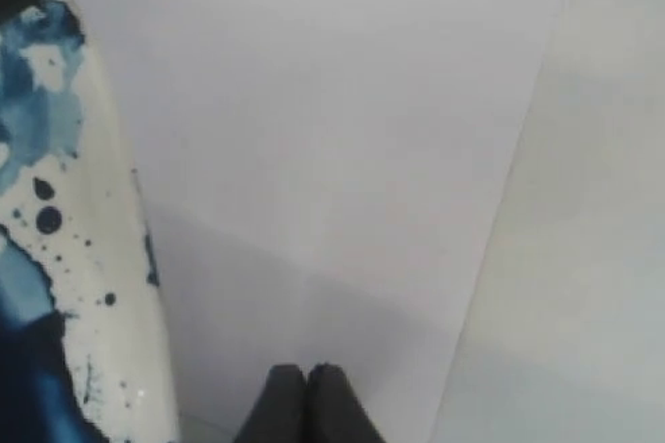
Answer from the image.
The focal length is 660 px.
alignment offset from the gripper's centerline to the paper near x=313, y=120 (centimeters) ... 0.2 to the right, then 4.3 up
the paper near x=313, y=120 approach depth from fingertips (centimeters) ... 5.2
